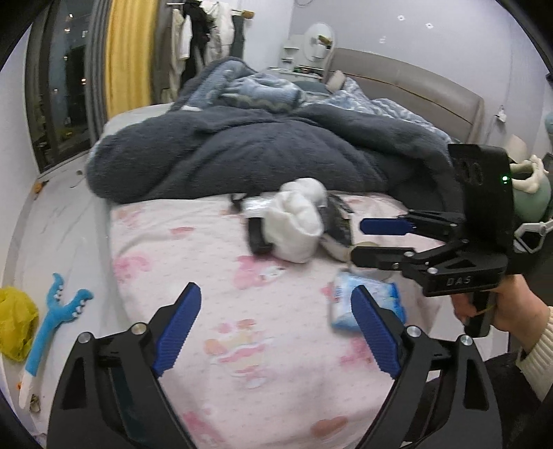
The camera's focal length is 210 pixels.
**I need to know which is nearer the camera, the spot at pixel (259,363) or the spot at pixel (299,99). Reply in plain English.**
The spot at pixel (259,363) is the nearer one.

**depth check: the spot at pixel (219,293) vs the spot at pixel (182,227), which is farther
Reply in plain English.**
The spot at pixel (182,227), by depth.

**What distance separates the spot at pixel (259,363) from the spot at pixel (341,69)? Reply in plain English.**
That's roughly 2.239 m.

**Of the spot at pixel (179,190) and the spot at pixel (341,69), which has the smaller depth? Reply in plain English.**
That's the spot at pixel (179,190).

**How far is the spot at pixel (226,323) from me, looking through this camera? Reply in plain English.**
The spot at pixel (226,323) sits about 0.167 m away.

